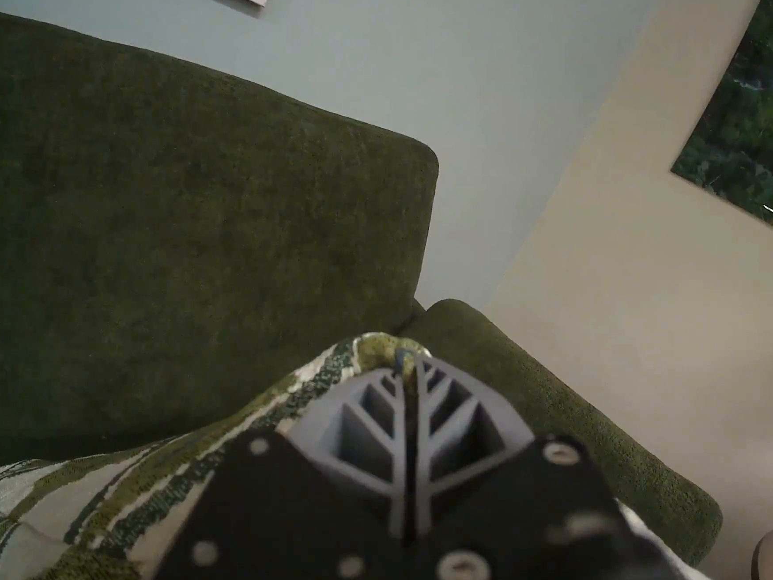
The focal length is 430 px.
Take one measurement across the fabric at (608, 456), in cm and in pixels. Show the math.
Actual size ~ 45.6 cm
Opposite edges: (428, 310), (713, 542)
Size in pixels = sqrt((713 - 428)**2 + (542 - 310)**2) = 367 px
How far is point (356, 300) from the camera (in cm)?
62.2
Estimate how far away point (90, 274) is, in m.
0.396
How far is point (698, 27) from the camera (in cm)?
126.3
